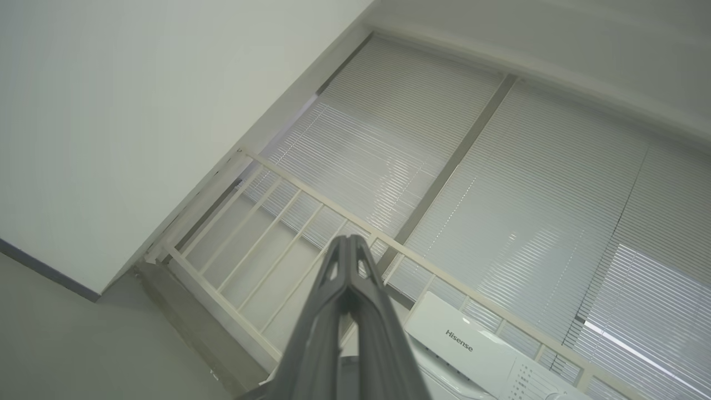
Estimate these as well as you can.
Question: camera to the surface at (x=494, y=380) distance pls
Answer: The depth is 461 mm.

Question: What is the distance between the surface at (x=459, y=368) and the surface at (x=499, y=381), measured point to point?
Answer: I'd say 69 mm.

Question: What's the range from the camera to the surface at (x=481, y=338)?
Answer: 503 mm, roughly.

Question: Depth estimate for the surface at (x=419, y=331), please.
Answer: I'd say 514 mm.

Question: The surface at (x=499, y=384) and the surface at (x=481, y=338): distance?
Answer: roughly 76 mm

